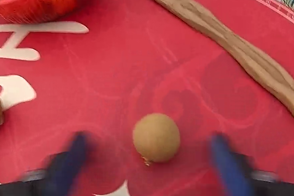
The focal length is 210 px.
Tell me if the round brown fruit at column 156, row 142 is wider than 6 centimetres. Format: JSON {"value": false}
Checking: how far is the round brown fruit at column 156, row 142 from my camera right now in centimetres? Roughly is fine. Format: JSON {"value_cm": 10}
